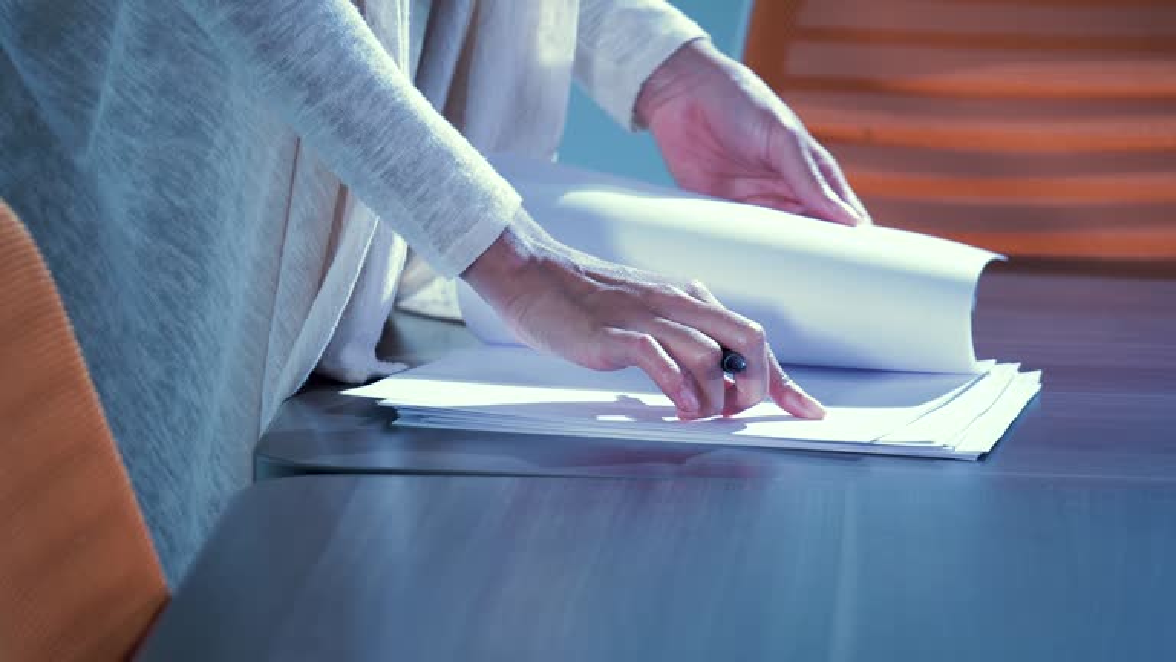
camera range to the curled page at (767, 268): 105.9 centimetres
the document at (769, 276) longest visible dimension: 32.1 centimetres
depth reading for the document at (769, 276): 105.9 centimetres
